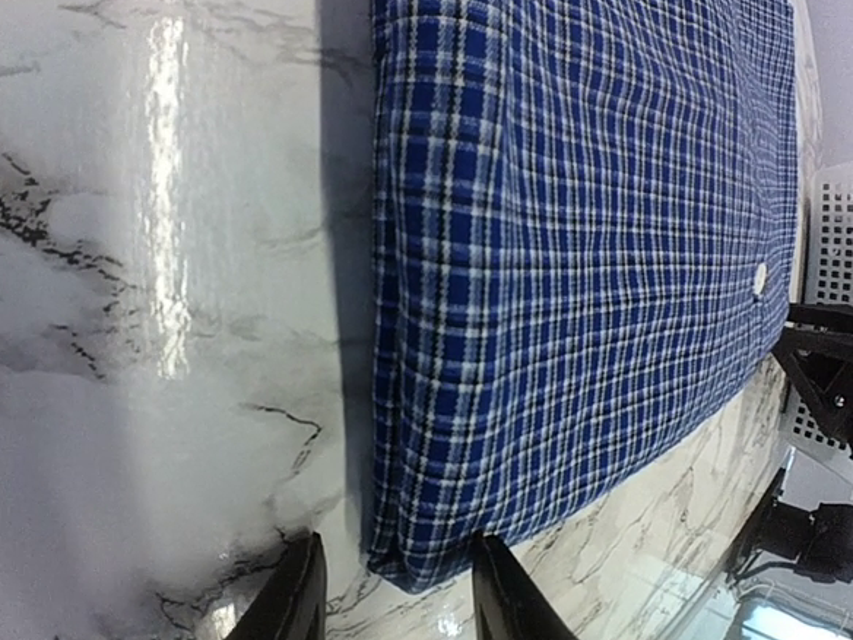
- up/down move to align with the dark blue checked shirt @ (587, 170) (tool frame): 7.2 cm up
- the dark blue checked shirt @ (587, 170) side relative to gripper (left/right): Right
